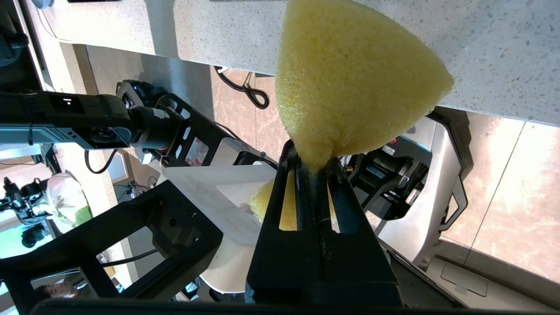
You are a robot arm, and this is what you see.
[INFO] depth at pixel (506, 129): 104.0 centimeters
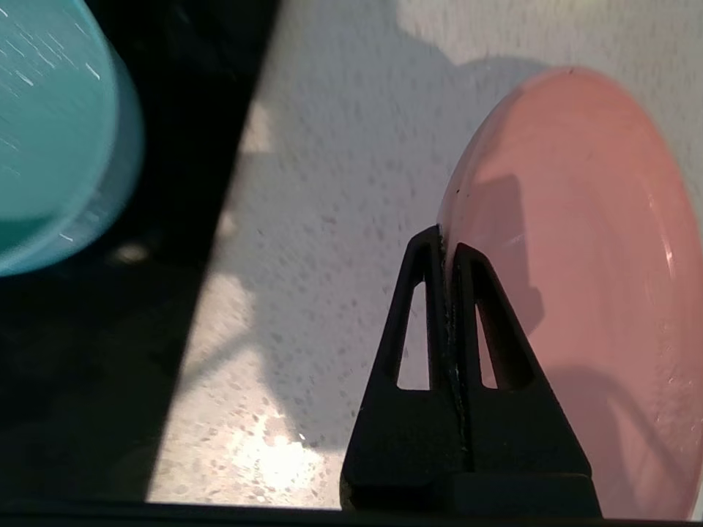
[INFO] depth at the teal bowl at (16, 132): 19.7 centimeters
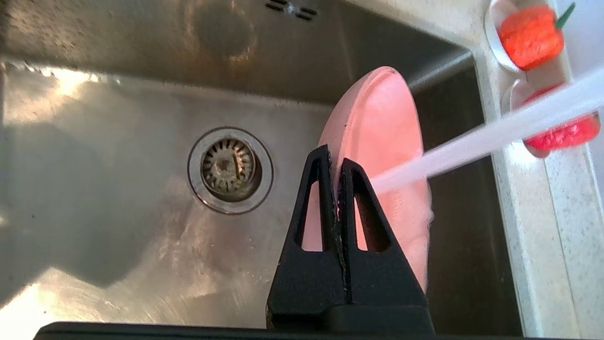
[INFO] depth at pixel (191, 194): 37.3 centimeters
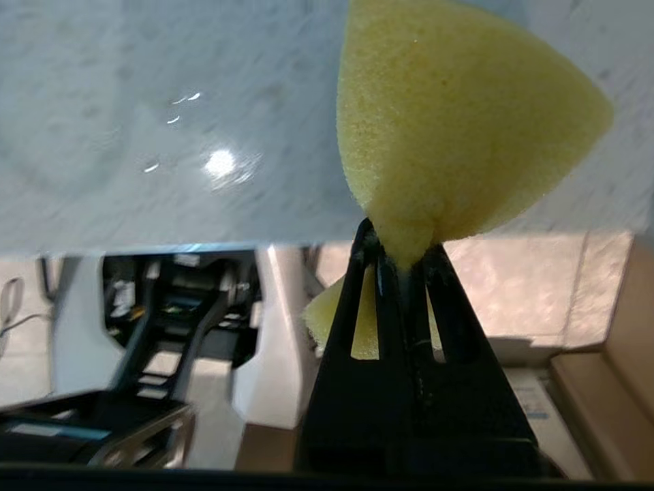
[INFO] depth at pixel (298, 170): 15.6 centimeters
